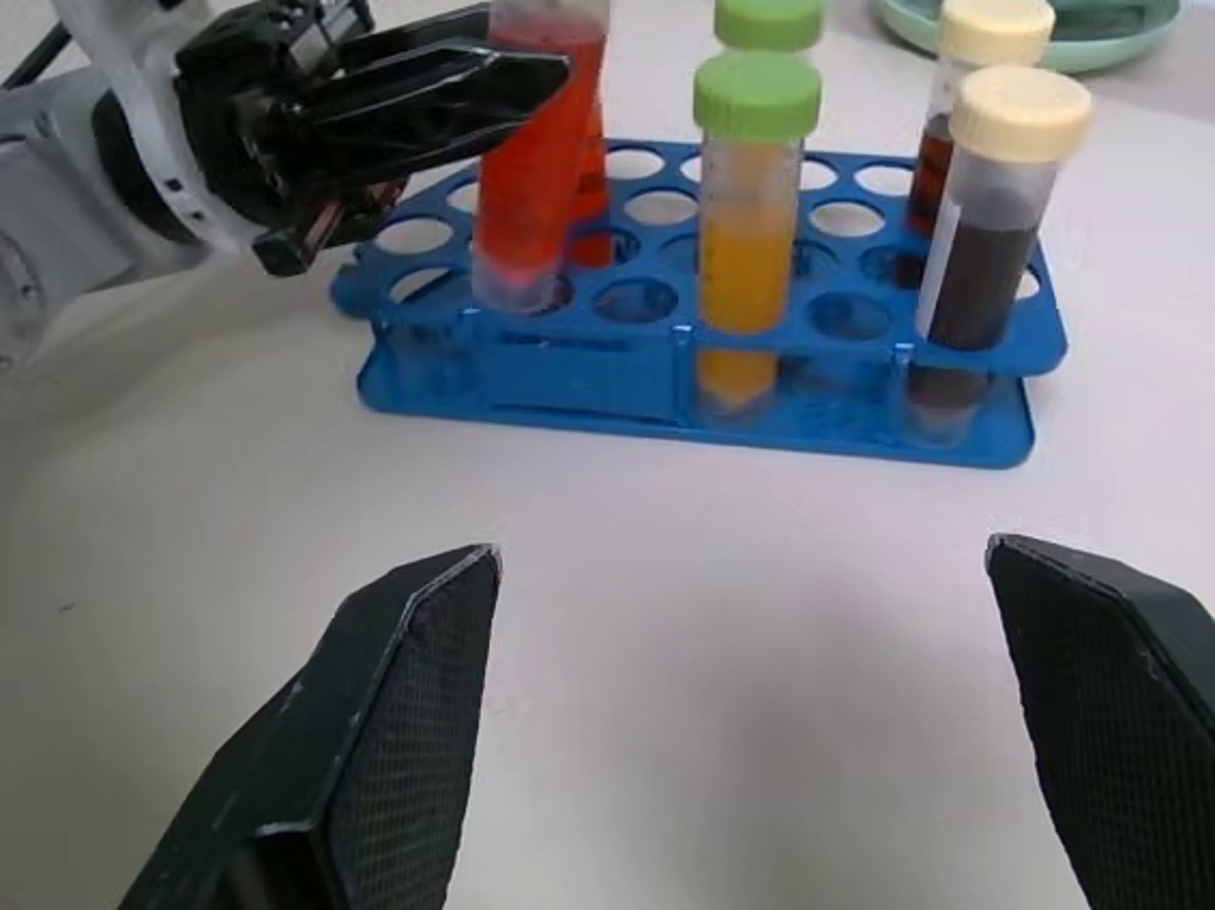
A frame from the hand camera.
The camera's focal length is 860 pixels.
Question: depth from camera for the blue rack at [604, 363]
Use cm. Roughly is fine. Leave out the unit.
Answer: 28

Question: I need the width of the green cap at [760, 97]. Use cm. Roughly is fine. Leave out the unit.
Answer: 3

